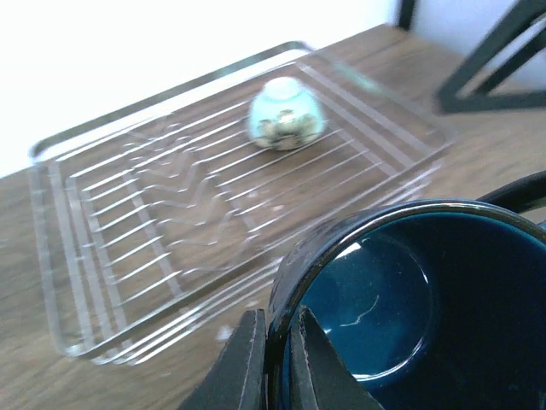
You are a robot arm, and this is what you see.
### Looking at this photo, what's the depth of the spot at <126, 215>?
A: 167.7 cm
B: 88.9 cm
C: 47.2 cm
C

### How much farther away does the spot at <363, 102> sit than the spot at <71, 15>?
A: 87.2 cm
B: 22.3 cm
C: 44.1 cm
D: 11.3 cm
D

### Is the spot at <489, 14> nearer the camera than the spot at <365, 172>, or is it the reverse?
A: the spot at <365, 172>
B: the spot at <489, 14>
A

